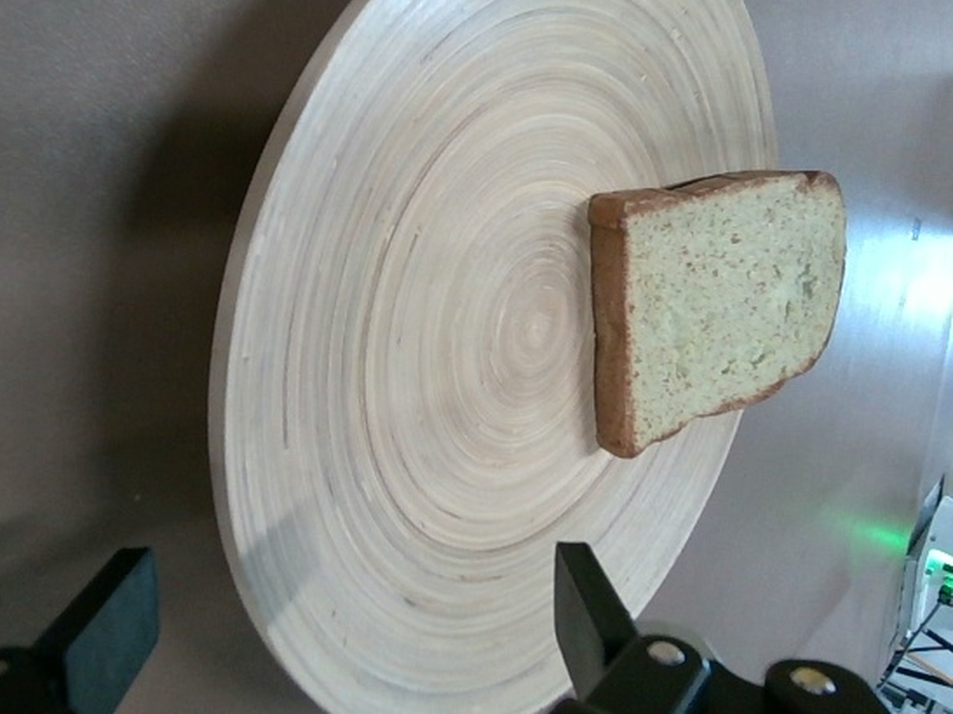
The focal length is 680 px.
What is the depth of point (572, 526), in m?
0.302
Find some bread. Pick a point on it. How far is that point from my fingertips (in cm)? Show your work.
Where the fingertips would meet: pixel (358, 558), depth: about 16.4 cm
Bread: pixel (718, 270), depth: about 29.3 cm
Ahead = object depth - fingertip depth = 29.3 - 16.4 = 12.9 cm
Right of the fingertips: about 14.9 cm
Down from the fingertips: about -7.7 cm
Straight-line distance = sqrt(ahead^2 + right^2 + down^2) = sqrt(12.9^2 + 14.9^2 + (-7.7)^2) = 21.2 cm
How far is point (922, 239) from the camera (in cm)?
70.8
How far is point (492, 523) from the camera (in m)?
0.270
